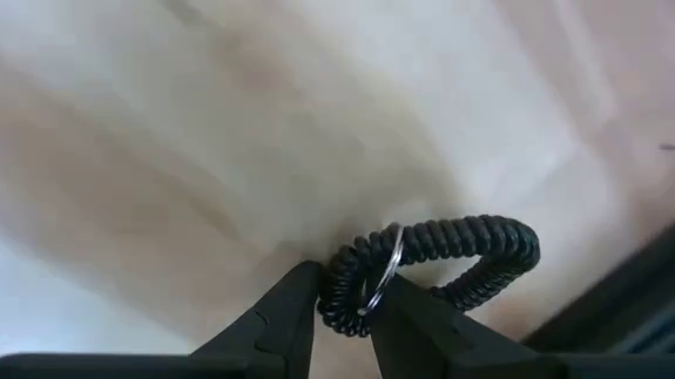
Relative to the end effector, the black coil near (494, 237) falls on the right.
